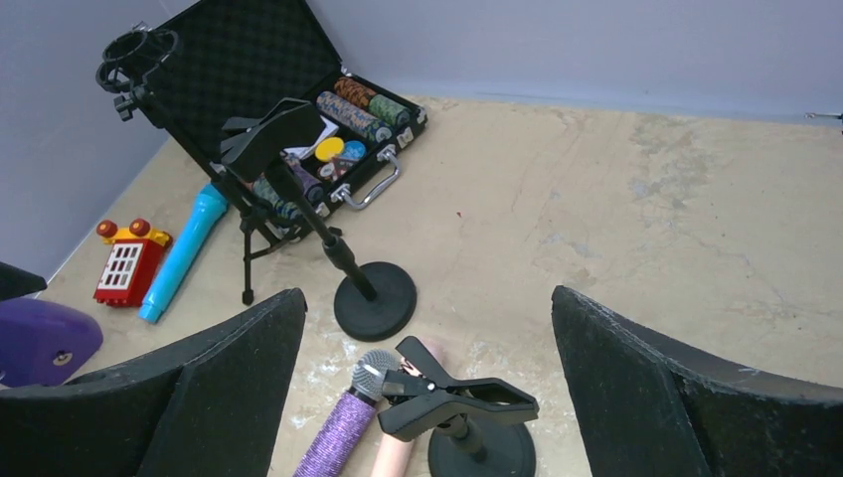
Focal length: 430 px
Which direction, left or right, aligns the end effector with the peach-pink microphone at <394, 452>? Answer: left
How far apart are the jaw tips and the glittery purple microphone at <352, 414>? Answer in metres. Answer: 0.357 m
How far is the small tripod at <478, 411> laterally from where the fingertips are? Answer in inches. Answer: 1.0 in to the right
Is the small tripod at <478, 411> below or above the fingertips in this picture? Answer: below
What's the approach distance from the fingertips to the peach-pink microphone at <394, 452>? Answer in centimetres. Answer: 6.3 cm
